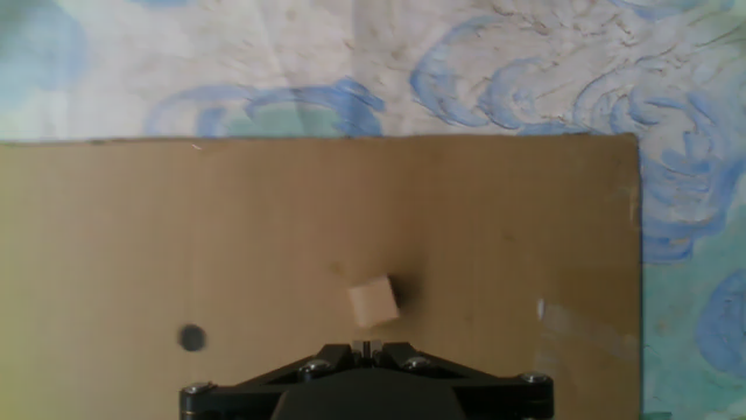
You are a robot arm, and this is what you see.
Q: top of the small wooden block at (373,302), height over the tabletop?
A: approximately 1.2 in
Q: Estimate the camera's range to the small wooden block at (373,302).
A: approximately 14.6 in
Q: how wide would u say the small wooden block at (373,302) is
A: approximately 1.2 in
